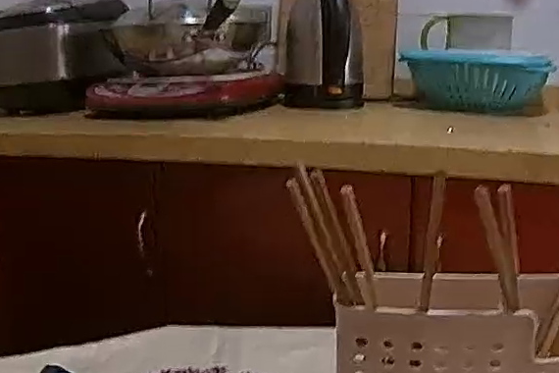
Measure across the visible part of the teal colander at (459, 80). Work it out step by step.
True span ≈ 23.7 cm
Endpoints: (413, 79), (545, 83)
Apparent span = sqrt((545 - 413)^2 + (83 - 79)^2) = 132 px
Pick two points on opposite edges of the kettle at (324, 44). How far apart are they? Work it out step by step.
True span ≈ 13.8 cm
Endpoints: (285, 45), (361, 44)
Apparent span = sqrt((361 - 285)^2 + (45 - 44)^2) = 76 px
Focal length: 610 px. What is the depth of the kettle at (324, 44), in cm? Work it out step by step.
Depth = focal length * true span / apparent span = 610 * 13.8 / 76 = 110.8 cm
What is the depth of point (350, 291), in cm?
39.1
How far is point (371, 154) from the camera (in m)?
0.758
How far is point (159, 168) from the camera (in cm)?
84.5
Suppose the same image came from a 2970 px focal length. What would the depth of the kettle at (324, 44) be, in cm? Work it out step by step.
Depth = focal length * true span / apparent span = 2970 * 13.8 / 76 = 539.3 cm
